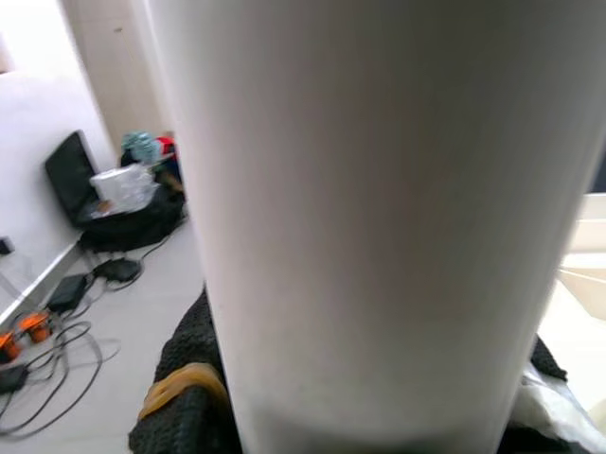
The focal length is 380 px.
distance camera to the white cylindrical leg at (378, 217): 5 cm
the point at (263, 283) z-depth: 5 cm
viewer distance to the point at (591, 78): 4 cm
